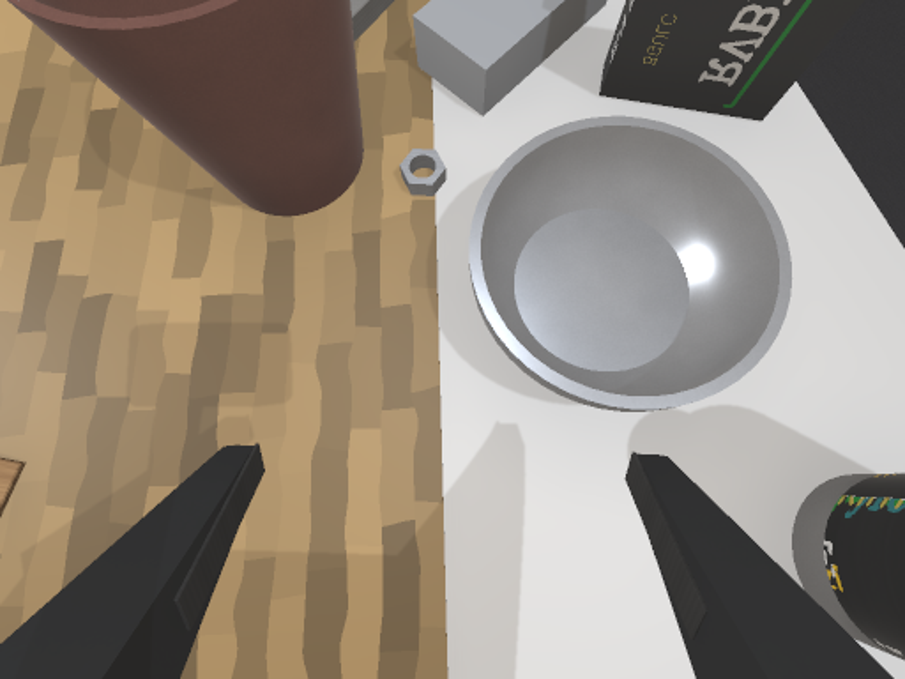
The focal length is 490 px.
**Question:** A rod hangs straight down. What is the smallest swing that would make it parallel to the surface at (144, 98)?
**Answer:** 8 deg.

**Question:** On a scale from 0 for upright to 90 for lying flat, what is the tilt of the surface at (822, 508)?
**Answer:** 0 deg.

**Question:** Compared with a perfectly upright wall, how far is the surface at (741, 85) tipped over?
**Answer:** 0 deg.

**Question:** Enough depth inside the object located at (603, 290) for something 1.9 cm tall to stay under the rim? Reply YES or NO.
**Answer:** YES.

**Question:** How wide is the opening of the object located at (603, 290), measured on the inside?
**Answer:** 9.3 cm.

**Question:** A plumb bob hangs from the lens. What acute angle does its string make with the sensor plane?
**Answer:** 74 deg.

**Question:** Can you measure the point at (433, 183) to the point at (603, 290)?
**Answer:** 7.8 cm.

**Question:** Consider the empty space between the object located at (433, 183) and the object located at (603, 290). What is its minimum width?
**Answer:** 3.0 cm.

